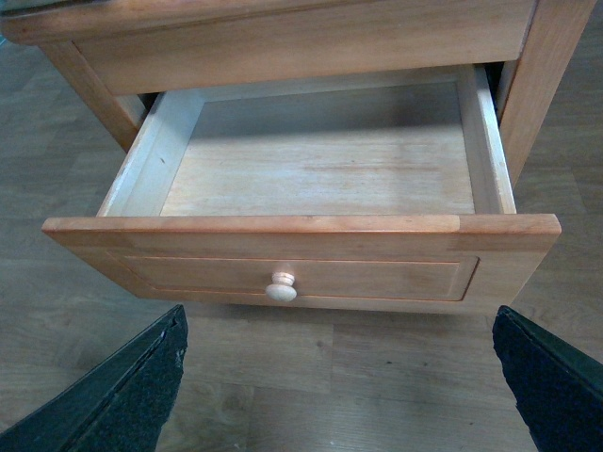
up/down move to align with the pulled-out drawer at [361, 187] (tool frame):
9 centimeters down
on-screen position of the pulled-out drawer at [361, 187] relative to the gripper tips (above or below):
above
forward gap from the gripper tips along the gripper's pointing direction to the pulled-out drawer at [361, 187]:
28 centimeters
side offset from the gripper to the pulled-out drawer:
5 centimeters to the right
